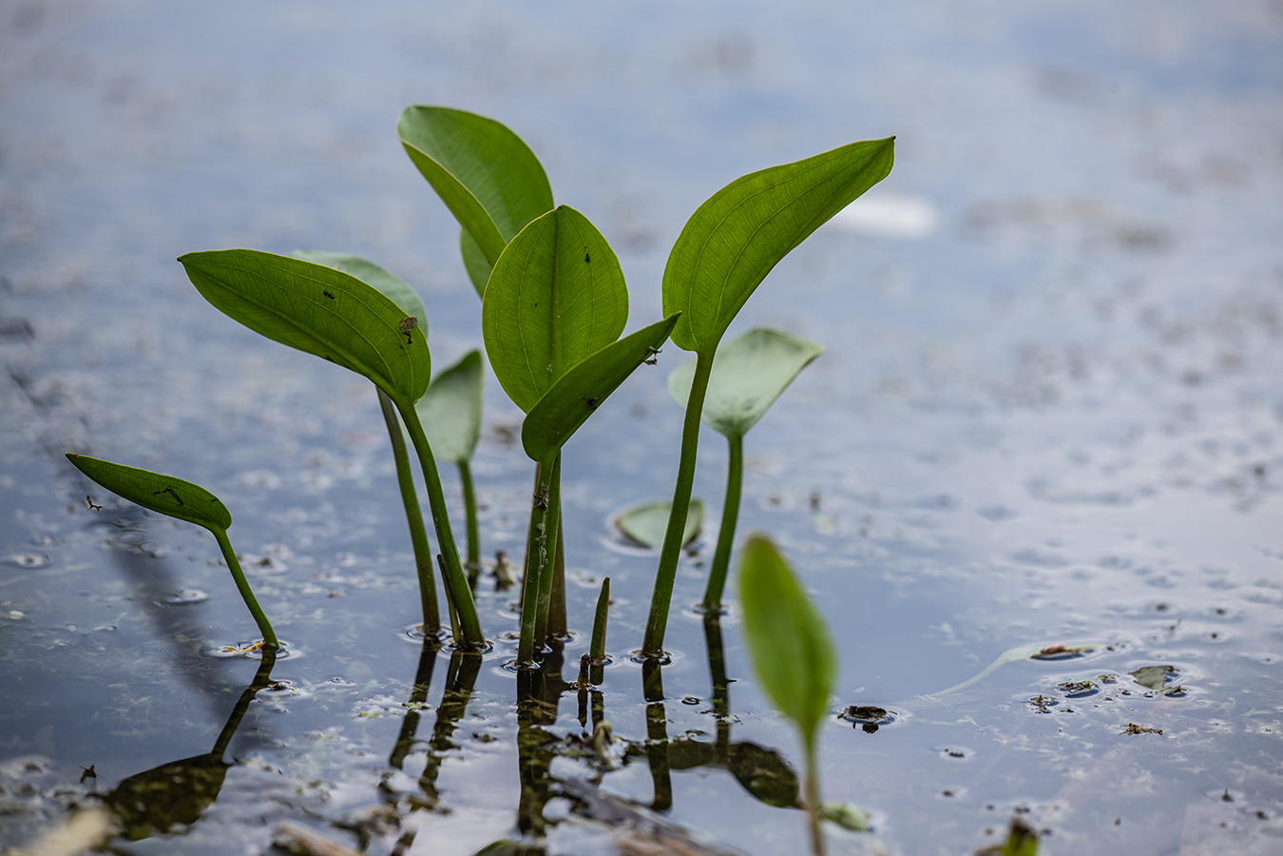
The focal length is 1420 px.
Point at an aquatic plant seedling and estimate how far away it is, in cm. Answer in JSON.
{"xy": [730, 280], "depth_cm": 45.4}
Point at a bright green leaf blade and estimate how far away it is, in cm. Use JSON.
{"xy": [317, 313], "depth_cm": 44.3}
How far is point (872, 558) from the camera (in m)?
0.623
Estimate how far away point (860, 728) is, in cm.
49.1
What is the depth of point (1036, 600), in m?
0.587
